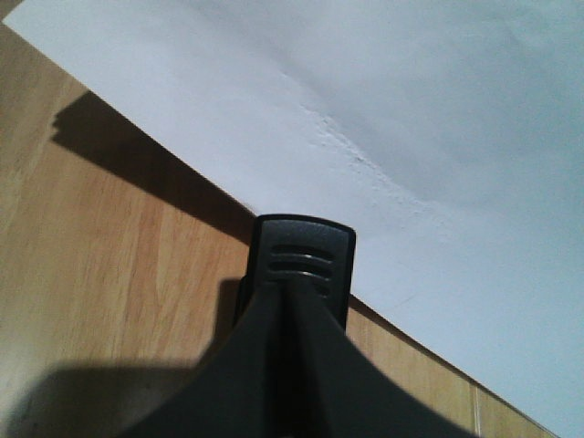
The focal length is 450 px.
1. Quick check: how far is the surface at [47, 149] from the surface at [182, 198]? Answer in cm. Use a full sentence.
The distance of the surface at [47, 149] from the surface at [182, 198] is about 7.8 centimetres.
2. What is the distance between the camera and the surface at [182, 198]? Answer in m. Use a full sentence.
The camera is separated from the surface at [182, 198] by 0.227 metres.
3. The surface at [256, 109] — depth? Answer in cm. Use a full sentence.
From the viewpoint of this photo, the surface at [256, 109] is 20.2 centimetres away.
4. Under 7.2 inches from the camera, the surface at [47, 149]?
No
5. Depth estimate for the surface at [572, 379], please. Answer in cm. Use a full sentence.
The surface at [572, 379] appears at a camera distance of 20.7 centimetres.
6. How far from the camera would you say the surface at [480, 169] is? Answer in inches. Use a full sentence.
The camera sees the surface at [480, 169] at a depth of 8.9 inches.
